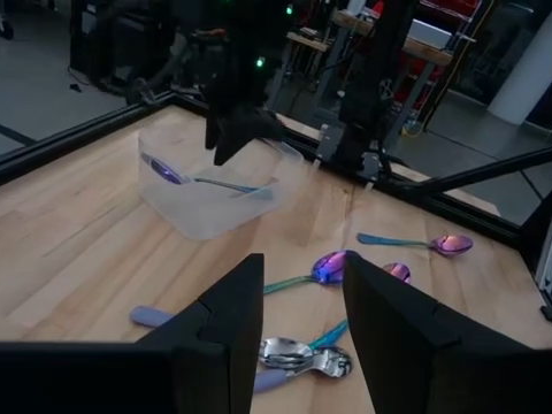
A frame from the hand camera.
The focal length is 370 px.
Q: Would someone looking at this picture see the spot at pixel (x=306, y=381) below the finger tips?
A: Yes.
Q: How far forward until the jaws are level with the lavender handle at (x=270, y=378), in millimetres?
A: I'd say 156 millimetres.
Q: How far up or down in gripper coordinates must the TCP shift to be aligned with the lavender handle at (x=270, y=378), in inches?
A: It's 7.5 inches down.
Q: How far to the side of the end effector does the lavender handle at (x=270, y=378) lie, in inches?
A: 0.6 inches to the left, more or less.
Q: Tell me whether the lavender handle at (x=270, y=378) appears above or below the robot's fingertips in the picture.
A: The lavender handle at (x=270, y=378) appears below the robot's fingertips in the picture.
